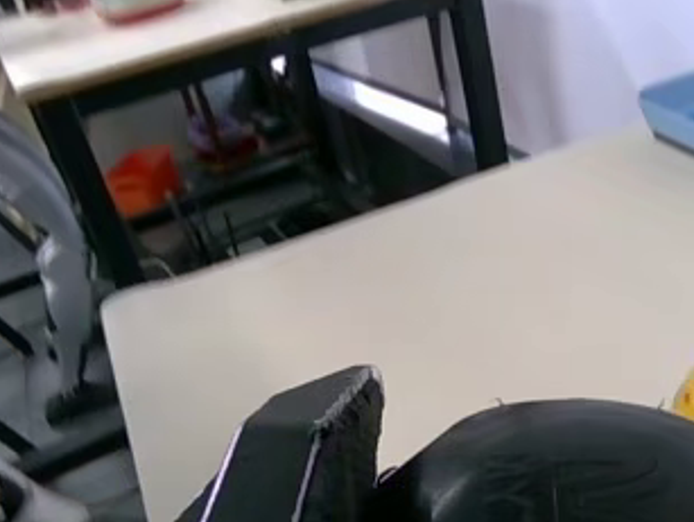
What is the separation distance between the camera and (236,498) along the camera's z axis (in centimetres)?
7.0

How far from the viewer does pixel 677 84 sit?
86.5 cm

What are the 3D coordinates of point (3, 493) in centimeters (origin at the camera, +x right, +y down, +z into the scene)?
(-12.5, 8.6, 33.5)

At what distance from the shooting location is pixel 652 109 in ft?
2.76

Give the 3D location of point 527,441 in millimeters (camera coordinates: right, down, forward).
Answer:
(17, 17, 82)

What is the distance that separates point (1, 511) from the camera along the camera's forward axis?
330 mm

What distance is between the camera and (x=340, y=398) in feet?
0.28

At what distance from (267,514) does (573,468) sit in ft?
0.09

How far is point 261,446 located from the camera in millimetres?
76

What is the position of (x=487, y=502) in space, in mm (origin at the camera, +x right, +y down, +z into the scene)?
(12, 21, 76)

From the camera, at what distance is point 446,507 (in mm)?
77

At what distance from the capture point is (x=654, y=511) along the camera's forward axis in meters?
0.07

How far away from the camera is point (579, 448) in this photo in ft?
0.26
